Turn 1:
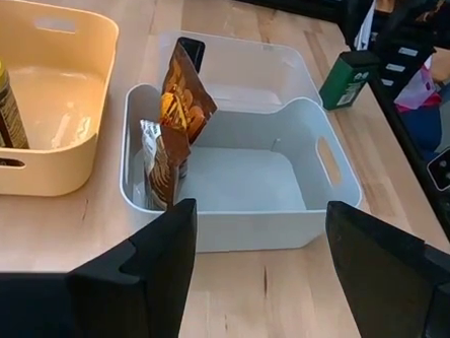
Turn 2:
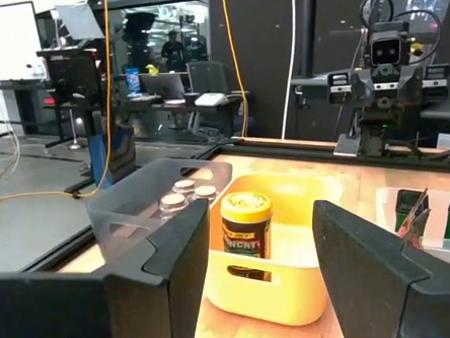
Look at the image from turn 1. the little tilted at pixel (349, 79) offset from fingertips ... 15.6 cm right, 0.6 cm up, 35.2 cm forward
